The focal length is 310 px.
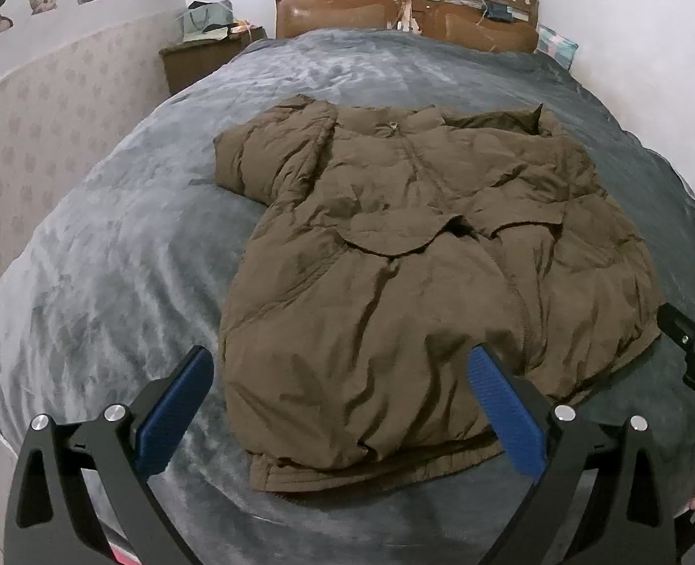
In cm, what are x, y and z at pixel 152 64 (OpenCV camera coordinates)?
(-120.6, -133.7, 127.7)

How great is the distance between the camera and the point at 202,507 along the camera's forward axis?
0.181 meters

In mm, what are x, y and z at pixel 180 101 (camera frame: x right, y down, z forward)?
(-395, -424, 566)

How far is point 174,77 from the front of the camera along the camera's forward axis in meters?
1.434

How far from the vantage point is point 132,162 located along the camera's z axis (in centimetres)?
38.0

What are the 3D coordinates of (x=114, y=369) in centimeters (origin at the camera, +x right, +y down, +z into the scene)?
(-21.7, 8.5, 22.3)

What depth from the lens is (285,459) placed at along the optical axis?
7.39 inches

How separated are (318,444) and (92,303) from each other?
0.279 metres

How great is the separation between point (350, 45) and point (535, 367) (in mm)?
1438

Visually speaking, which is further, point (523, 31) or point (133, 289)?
point (523, 31)

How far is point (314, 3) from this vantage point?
133.1 cm

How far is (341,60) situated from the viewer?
88.2 centimetres

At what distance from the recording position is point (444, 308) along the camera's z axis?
22.4 centimetres

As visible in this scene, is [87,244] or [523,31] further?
[523,31]

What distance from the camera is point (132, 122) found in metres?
1.300

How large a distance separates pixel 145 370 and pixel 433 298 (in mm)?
258

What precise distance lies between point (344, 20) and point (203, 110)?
1.521 m

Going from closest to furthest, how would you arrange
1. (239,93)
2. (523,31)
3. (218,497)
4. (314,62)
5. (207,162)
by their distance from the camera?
(218,497)
(207,162)
(239,93)
(314,62)
(523,31)

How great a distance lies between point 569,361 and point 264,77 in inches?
34.71

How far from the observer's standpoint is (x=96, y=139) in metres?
1.061

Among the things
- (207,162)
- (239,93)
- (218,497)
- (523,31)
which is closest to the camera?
(218,497)

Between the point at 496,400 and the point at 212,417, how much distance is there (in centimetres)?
23.1
